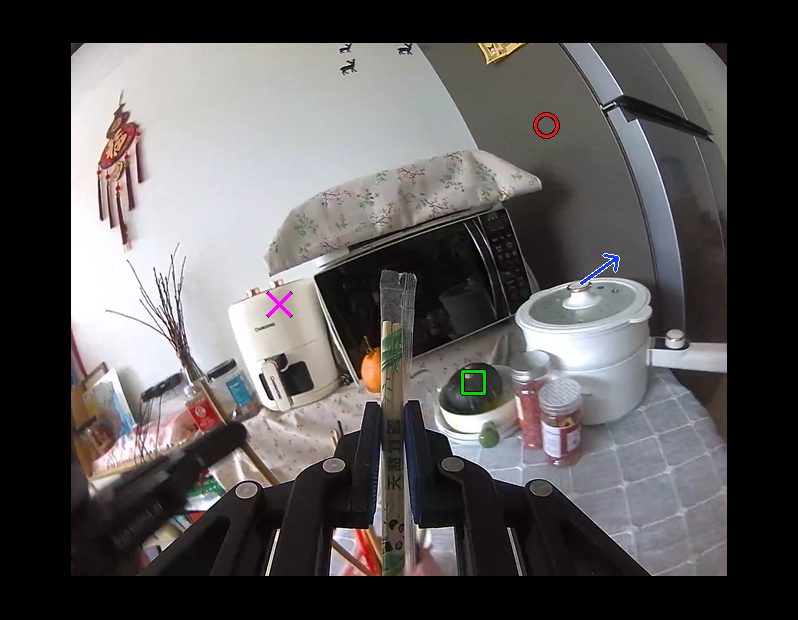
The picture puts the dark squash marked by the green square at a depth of 44.5 cm.
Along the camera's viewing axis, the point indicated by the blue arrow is 49.2 cm out.
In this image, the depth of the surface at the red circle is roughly 51.6 cm.
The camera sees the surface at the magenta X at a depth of 60.4 cm.
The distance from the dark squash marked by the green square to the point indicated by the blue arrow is 43.9 cm.
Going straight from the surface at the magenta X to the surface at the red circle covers 76.5 cm.
